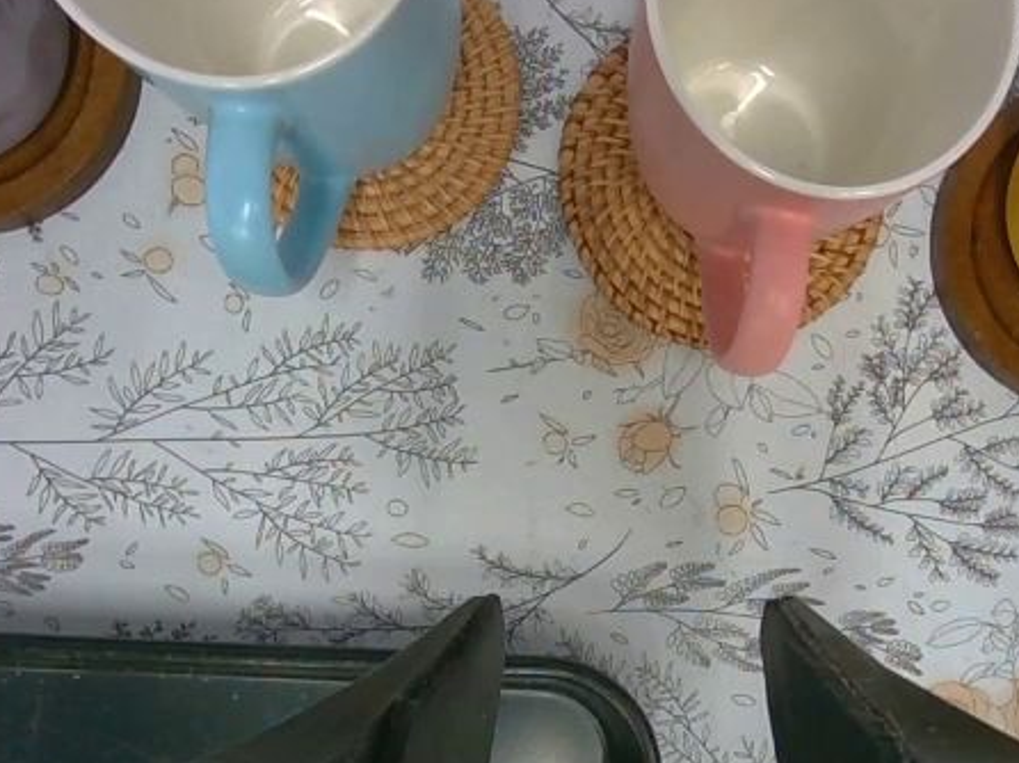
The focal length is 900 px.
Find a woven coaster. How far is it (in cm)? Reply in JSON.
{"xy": [403, 204], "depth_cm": 27.8}
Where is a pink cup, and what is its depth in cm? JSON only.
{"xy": [807, 83], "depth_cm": 27.3}
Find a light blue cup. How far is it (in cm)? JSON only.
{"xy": [316, 85], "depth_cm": 18.2}
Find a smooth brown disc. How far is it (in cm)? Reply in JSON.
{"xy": [1011, 334], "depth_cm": 29.3}
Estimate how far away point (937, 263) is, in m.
0.296
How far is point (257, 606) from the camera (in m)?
0.287
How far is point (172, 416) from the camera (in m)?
0.281
